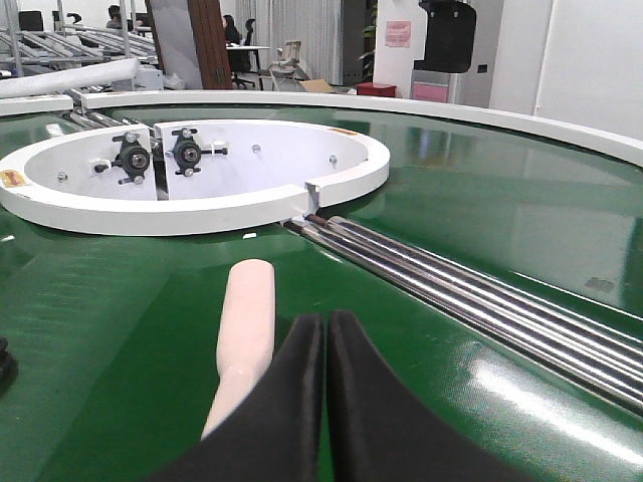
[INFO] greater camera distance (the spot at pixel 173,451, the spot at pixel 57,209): The spot at pixel 57,209.
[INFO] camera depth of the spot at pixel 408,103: 151.4 cm.
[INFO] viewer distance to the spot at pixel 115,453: 30.7 cm.
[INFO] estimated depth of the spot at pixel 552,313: 46.6 cm.
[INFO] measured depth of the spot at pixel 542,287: 51.5 cm.
